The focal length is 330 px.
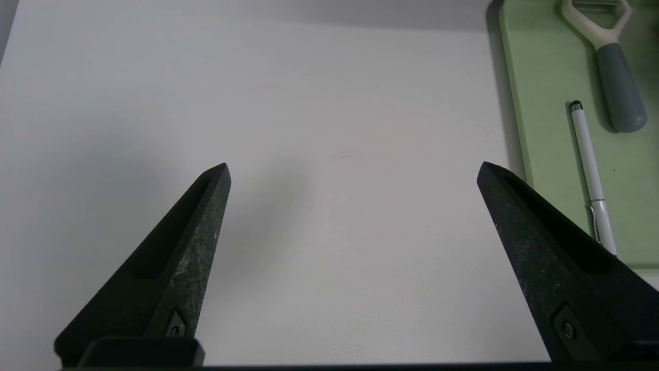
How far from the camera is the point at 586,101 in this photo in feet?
1.00

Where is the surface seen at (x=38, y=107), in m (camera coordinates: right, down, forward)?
(-0.231, -0.060, 0.264)

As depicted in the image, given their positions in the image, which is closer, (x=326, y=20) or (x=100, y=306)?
(x=100, y=306)

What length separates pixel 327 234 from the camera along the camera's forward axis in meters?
0.26

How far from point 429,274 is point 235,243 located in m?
0.15

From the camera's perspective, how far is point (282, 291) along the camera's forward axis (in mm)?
241

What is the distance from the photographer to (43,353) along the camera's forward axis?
21.9 cm

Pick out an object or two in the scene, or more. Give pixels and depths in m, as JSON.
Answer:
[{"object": "pen", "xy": [590, 170], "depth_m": 0.278}]

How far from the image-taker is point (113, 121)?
0.27m

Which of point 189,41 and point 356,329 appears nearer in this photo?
point 356,329

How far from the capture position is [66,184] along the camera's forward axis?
0.819 ft

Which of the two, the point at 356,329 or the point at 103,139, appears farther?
the point at 103,139

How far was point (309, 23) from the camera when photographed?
0.30m

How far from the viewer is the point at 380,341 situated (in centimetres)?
23.7

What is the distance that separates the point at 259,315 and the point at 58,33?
0.955ft

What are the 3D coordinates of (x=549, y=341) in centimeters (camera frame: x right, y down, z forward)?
(5.6, 4.0, 8.2)

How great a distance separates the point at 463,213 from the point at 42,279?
1.035 feet
